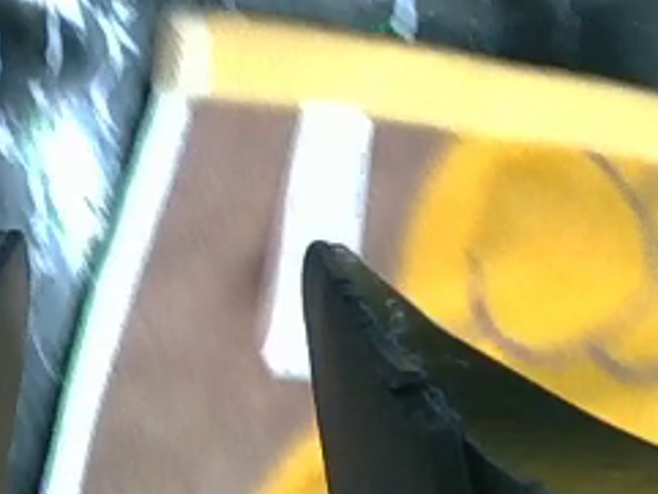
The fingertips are 63 millimeters off the table.
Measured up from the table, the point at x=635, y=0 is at 0 millimeters.
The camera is 192 millimeters above the table.
